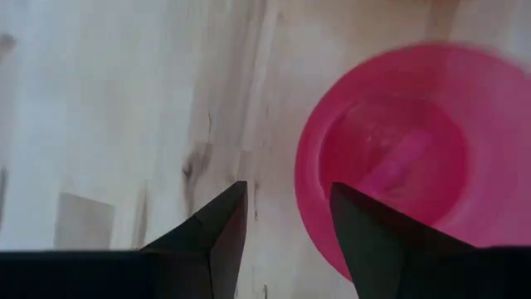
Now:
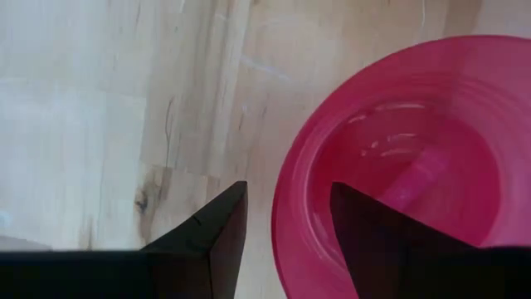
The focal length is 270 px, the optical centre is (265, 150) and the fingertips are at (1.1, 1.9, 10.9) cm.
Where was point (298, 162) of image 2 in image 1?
[309, 144]
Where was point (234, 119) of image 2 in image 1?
[262, 104]
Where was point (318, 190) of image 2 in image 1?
[326, 166]
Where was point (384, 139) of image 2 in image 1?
[377, 126]
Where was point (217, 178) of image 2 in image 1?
[249, 152]
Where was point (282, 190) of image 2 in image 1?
[299, 166]
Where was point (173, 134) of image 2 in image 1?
[215, 117]
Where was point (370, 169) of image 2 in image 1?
[366, 148]
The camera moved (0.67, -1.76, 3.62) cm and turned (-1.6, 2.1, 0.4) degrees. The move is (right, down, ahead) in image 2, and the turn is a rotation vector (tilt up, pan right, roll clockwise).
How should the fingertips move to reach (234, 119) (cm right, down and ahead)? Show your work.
Match in image 1: (262, 104)
Lens distortion: small
With the camera's turn undone = (262, 104) rotated by (1.6, -2.1, -0.4) degrees = (252, 96)
Disparity in y = 96 - 119 = -23 px
Pixels from centre = 96 - 150 = -54 px
Depth = (focal length * move down - pixels from centre * move ahead) / disparity = (270 * (-1.76) - (-54) * 3.62) / (-23) = (-475.2 - (-195.48)) / (-23) = -279.72 / (-23) = 12.2 cm
Right of the camera = (x - centre x) * depth / focal length = (234 - 265) * 12.2 / 270 = -1.4 cm
Down from the camera = (y - centre y) * depth / focal length = (119 - 150) * 12.2 / 270 = -1.4 cm
From the fingertips = (right, down, depth) - fingertips = (-1.4, -1.4, 12.2) - (1.1, 1.9, 10.9) = (-2.5, -3.3, 1.3) cm
Between the fingers? no
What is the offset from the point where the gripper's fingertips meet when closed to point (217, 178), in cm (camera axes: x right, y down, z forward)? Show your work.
Match in image 1: (249, 152)
Lens distortion: small
With the camera's turn undone = (249, 152) rotated by (1.6, -2.1, -0.4) degrees = (239, 145)
Disparity in y = 145 - 178 = -33 px
Pixels from centre = 145 - 150 = -5 px
Depth = (focal length * move down - pixels from centre * move ahead) / disparity = (270 * (-1.76) - (-5) * 3.62) / (-33) = (-475.2 - (-18.1)) / (-33) = -457.1 / (-33) = 13.9 cm
Right of the camera = (x - centre x) * depth / focal length = (217 - 265) * 13.9 / 270 = -2.5 cm
Down from the camera = (y - centre y) * depth / focal length = (178 - 150) * 13.9 / 270 = 1.4 cm
From the fingertips = (right, down, depth) - fingertips = (-2.5, 1.4, 13.9) - (1.1, 1.9, 10.9) = (-3.6, -0.5, 3.0) cm
Between the fingers? no
